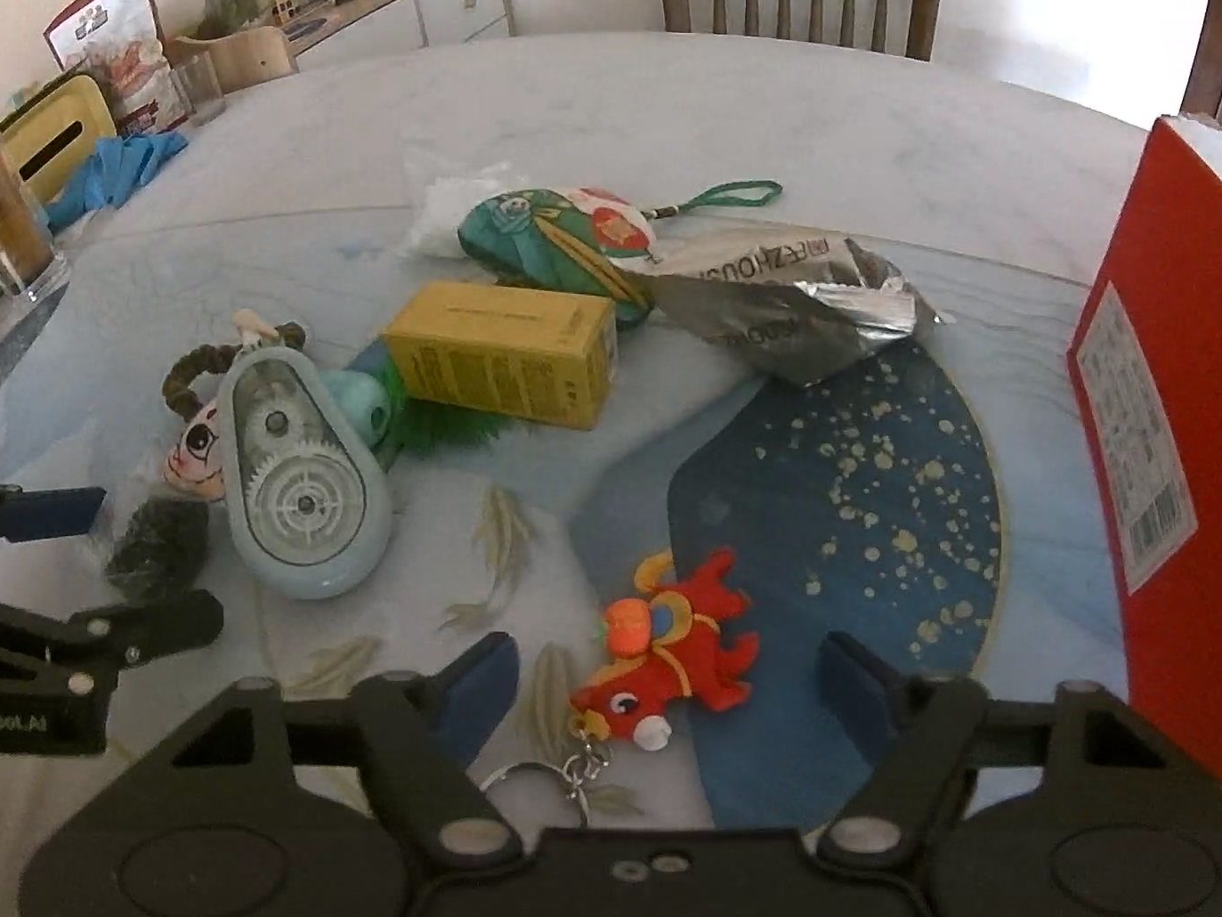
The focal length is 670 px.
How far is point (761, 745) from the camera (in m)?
0.15
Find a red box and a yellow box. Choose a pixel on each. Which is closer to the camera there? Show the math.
Red box: at (1217, 504), depth ~ 12.0 cm
Yellow box: at (535, 355), depth ~ 19.0 cm
Compare the depths: 12.0 < 19.0
Closer: red box
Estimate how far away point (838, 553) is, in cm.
18.1
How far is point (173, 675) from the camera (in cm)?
16.5
